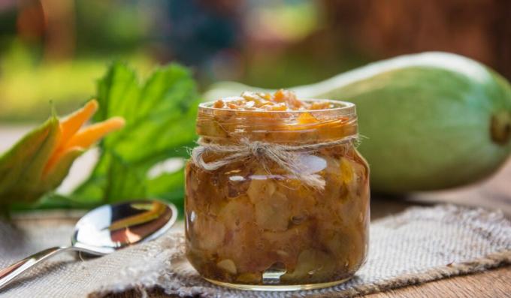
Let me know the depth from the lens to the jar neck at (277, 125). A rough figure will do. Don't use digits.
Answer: forty-eight centimetres
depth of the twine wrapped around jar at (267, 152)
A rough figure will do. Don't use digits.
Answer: forty-eight centimetres
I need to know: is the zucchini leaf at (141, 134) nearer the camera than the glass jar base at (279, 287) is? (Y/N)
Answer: N
